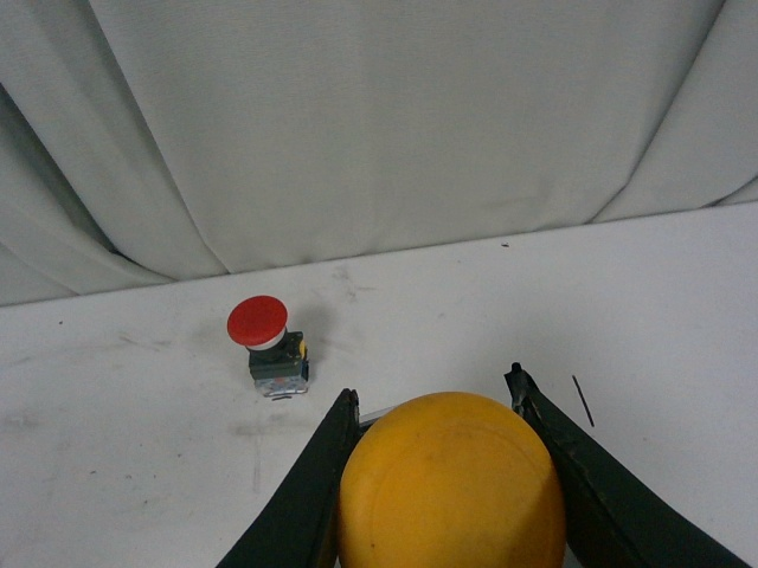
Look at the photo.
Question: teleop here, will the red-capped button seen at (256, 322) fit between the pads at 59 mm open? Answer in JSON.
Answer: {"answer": true}

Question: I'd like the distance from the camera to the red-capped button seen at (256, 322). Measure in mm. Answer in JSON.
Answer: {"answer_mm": 294}

